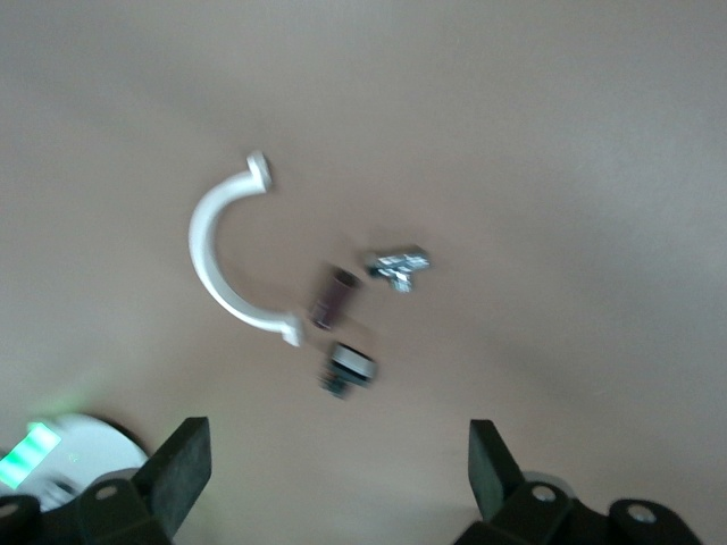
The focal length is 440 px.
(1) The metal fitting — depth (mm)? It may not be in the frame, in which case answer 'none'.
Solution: 436
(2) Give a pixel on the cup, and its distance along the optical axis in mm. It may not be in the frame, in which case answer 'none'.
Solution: none
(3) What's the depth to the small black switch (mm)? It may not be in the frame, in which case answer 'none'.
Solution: 479
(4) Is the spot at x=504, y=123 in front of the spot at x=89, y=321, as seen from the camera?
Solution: yes
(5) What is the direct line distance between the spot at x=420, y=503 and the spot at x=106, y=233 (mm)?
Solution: 516
